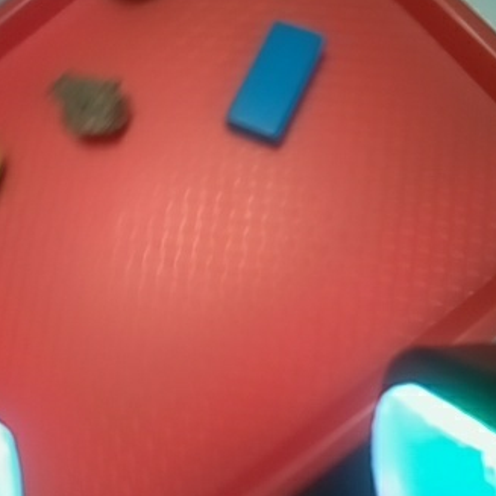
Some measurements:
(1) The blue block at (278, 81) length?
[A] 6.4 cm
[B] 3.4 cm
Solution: A
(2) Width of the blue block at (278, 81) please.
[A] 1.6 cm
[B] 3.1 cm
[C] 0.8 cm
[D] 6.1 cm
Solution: B
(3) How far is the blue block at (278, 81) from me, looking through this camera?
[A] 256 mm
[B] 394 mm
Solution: A
